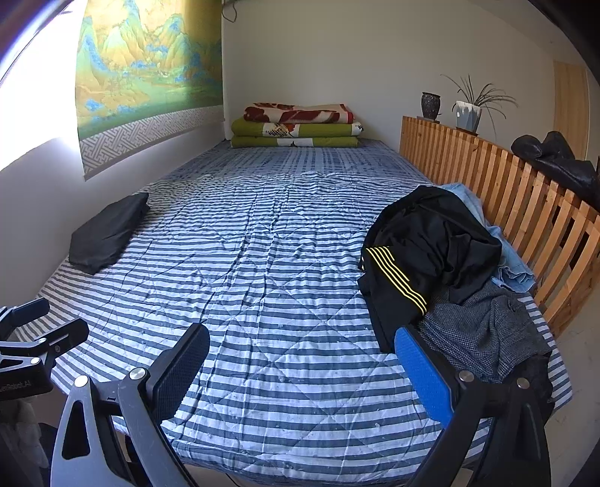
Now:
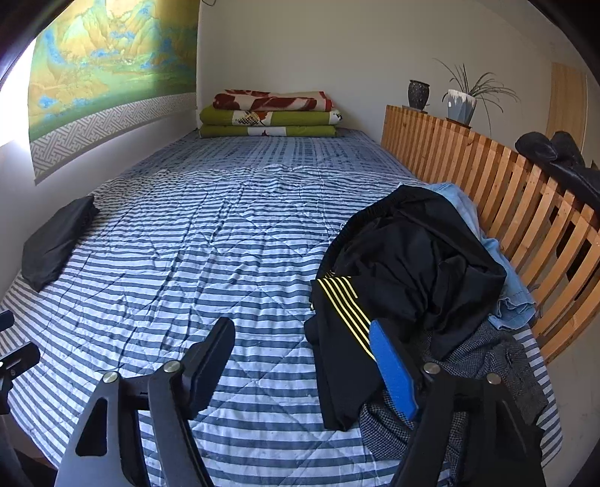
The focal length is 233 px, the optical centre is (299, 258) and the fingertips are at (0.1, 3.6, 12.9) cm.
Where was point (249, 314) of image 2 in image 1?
[314, 277]
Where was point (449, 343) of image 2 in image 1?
[463, 294]
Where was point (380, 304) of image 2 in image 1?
[410, 265]
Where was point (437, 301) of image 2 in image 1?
[450, 262]
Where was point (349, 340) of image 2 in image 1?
[393, 289]
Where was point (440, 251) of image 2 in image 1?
[451, 229]
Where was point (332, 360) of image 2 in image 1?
[381, 302]
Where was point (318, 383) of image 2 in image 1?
[372, 320]
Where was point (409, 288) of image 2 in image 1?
[429, 253]
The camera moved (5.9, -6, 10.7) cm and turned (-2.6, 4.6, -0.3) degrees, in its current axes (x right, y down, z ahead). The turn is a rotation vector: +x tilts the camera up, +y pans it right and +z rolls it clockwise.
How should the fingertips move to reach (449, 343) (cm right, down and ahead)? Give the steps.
Same point in image 1: (463, 294)
Lens distortion: too large to triangulate
Depth by eye ≈ 23.6 cm
Right of the camera ≈ 19.0 cm
Down from the camera ≈ 10.8 cm
From the fingertips = (right, down, depth) − fingertips = (19.0, 10.8, 23.6) − (0.1, 3.6, 12.9) = (18.9, 7.2, 10.7) cm
Between the fingers? no
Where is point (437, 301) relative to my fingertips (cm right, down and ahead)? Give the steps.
Same point in image 1: (450, 262)
Lens distortion: too large to triangulate
Depth by eye ≈ 24.6 cm
Right of the camera ≈ 16.8 cm
Down from the camera ≈ 5.3 cm
From the fingertips = (right, down, depth) − fingertips = (16.8, 5.3, 24.6) − (0.1, 3.6, 12.9) = (16.7, 1.7, 11.7) cm
Between the fingers? no
